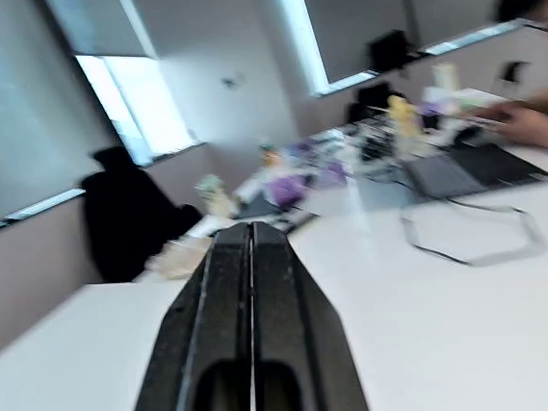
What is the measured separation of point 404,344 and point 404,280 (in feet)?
0.409

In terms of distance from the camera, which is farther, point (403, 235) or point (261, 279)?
point (403, 235)

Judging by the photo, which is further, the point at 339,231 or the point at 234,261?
the point at 339,231

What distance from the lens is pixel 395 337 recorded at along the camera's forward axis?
366 millimetres

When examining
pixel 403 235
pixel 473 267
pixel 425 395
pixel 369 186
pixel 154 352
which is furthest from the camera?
pixel 369 186

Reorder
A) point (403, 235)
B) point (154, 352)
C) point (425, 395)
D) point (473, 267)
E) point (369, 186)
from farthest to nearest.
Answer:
point (369, 186)
point (403, 235)
point (473, 267)
point (425, 395)
point (154, 352)

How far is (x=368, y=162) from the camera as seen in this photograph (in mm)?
1080

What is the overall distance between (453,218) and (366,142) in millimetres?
574

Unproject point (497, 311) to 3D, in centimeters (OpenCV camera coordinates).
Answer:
(26.5, 12.6, 35.8)

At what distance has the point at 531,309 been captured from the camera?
34.6 centimetres

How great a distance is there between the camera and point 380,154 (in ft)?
3.496

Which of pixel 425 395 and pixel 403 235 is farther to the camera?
pixel 403 235

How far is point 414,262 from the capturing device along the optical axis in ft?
1.625

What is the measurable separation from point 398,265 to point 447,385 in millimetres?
223

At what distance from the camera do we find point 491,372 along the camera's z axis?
292 millimetres

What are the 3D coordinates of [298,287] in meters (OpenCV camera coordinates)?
(0.005, 0.018, 0.063)

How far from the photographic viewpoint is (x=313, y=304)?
0.201 ft

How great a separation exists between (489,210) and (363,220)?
23.3cm

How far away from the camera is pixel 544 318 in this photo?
1.083 feet

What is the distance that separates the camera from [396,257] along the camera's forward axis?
0.523 m

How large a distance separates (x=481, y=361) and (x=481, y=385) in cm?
2.9

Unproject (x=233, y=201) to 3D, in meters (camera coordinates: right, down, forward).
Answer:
(-0.145, -0.013, 1.036)

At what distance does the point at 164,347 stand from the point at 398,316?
40.6cm
